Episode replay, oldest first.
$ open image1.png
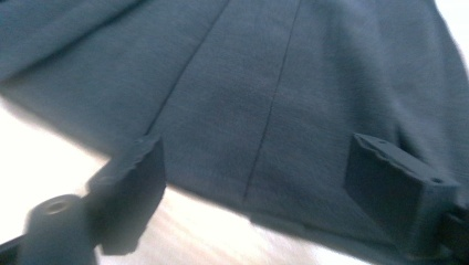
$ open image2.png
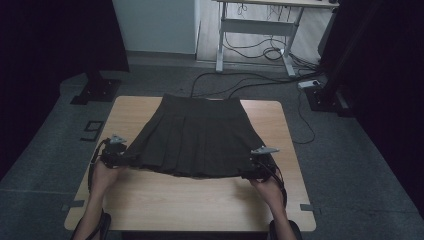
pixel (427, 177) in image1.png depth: 0.06m
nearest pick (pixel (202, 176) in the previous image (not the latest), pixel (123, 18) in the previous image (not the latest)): pixel (202, 176) in the previous image (not the latest)
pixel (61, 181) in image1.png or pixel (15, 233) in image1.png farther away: pixel (61, 181) in image1.png
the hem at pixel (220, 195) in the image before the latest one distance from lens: 0.14m
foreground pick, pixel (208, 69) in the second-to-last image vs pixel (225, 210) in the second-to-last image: pixel (225, 210) in the second-to-last image
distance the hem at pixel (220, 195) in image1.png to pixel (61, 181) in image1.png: 0.10m
